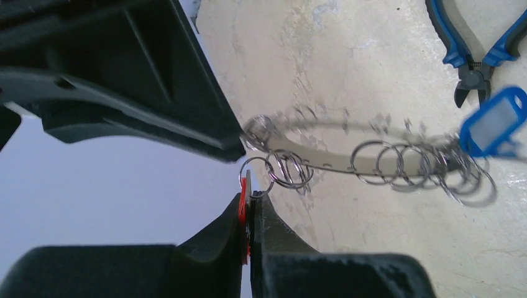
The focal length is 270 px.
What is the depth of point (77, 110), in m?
0.157
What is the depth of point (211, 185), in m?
0.727
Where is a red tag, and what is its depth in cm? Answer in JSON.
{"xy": [242, 211], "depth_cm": 11.0}
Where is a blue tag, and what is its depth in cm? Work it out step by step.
Location: (490, 120)
Edge pixels: (493, 97), (493, 156)
Size in pixels = 156 - 97 = 59 px
Physical size ≈ 5.8 cm
Distance = focal length · physical size / size in pixels = 270 · 5.8 / 59 = 26.5 cm
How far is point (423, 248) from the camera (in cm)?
35.5
